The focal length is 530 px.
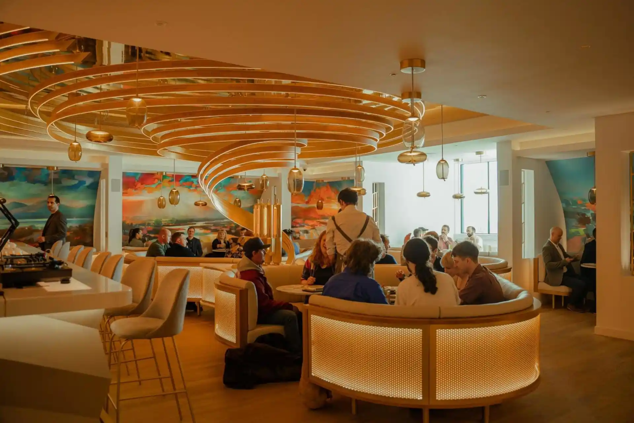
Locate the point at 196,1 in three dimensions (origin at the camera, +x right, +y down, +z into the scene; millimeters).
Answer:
(-795, -1388, 3480)

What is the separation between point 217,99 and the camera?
653 centimetres

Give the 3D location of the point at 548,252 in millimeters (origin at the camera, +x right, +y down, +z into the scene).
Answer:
(4263, 751, 9672)

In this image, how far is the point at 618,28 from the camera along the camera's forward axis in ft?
13.1

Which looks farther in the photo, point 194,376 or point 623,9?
point 194,376

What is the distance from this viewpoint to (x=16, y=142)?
1197 centimetres

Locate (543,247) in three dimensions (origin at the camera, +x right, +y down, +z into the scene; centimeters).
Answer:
(429, 67, 996)

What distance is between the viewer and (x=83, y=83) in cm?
620

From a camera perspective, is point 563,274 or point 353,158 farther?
point 353,158

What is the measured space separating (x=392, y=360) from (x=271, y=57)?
2.83 metres

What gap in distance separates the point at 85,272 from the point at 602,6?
392 cm

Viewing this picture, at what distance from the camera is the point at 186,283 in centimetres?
384

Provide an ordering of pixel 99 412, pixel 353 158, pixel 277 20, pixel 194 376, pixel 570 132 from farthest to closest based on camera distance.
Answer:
pixel 353 158 > pixel 570 132 > pixel 194 376 > pixel 277 20 > pixel 99 412

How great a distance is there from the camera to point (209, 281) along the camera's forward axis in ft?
27.1

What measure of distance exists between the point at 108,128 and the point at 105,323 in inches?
279

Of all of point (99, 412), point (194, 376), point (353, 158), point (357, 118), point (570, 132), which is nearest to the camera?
point (99, 412)

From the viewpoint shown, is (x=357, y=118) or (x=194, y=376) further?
(x=357, y=118)

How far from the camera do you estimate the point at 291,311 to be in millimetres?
5711

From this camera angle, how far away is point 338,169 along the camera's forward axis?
57.2ft

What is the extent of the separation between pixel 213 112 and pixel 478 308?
429cm

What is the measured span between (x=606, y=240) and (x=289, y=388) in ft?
17.4

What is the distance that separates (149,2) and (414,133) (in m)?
3.02

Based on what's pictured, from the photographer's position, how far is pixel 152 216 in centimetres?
1747
